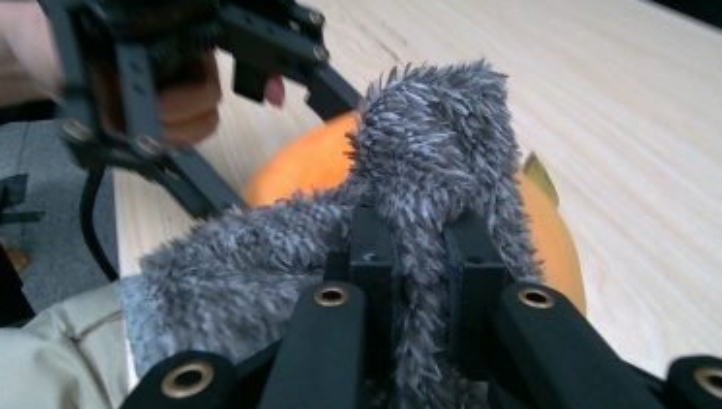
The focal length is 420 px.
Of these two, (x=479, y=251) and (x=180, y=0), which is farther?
(x=180, y=0)

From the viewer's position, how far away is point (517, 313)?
65 mm

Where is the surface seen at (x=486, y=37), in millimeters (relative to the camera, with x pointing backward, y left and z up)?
(-436, -132, 175)

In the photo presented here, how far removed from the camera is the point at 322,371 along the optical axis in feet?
0.18

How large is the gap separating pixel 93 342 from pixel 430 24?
1.422 ft

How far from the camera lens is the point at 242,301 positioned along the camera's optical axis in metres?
0.09

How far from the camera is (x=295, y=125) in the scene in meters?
0.34

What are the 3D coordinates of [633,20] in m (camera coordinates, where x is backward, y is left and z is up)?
(-0.459, -0.306, 0.206)

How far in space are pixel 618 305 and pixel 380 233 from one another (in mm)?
200

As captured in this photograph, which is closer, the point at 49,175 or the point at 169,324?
the point at 169,324

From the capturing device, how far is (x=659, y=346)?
0.678 ft

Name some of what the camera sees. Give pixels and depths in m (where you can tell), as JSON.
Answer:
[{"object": "plush", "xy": [297, 171]}, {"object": "fuzzy sock", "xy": [422, 187], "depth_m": 0.086}]

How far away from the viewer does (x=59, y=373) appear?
0.29 meters

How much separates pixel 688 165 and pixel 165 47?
340mm

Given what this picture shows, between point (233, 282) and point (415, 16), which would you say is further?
point (415, 16)

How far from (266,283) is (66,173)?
5.040 ft

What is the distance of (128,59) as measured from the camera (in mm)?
157

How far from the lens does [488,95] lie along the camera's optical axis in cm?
9.1
